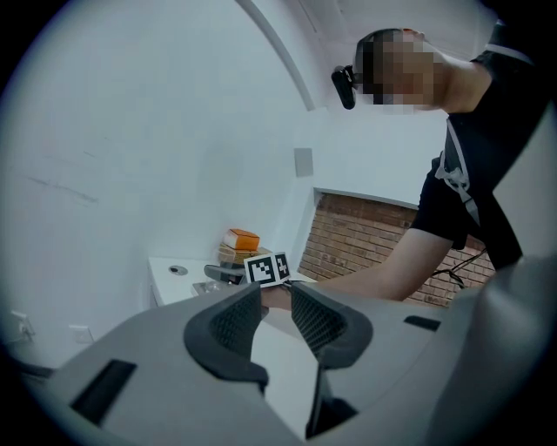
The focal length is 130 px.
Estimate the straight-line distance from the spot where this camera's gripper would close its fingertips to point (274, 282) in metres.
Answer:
0.153

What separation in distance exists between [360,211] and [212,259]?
1059 millimetres

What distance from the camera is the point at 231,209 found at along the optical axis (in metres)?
0.619

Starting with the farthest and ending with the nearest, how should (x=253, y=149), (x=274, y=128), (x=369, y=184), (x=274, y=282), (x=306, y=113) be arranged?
(x=306, y=113), (x=369, y=184), (x=274, y=128), (x=253, y=149), (x=274, y=282)

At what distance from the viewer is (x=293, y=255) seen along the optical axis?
0.985 meters

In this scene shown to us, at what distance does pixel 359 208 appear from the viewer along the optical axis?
0.940 metres

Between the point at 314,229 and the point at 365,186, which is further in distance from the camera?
the point at 314,229

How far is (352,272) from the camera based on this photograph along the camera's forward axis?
0.876m

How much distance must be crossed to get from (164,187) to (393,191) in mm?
1218

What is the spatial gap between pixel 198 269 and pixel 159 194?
0.310m

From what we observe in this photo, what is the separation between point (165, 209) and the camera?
0.378 meters

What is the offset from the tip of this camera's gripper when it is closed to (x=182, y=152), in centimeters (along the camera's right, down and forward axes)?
(-34.8, -30.1, 26.1)

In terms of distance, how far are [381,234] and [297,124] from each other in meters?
1.057

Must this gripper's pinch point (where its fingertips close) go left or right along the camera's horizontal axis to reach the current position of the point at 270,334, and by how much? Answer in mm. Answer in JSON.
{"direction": "left", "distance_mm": 28}

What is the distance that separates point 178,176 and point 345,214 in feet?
3.544

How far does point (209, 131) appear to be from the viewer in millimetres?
421

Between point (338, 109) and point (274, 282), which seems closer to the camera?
point (274, 282)

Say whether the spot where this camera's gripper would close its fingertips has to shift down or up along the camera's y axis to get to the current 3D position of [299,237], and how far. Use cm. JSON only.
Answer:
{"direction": "down", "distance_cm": 5.9}

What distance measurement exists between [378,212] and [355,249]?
33.9 centimetres

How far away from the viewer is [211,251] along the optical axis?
0.578 m

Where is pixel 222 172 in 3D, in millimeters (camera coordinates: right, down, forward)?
(-246, -222, 528)

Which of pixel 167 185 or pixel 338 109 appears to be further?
pixel 338 109

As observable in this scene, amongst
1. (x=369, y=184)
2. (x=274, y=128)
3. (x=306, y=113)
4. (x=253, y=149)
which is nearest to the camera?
(x=253, y=149)

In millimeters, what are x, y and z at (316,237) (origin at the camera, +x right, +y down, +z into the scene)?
(316, 122, 1072)

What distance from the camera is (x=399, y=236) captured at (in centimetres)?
75.3

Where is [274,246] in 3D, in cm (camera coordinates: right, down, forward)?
(-3.1, 18.6, 99.9)

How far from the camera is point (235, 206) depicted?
0.638m
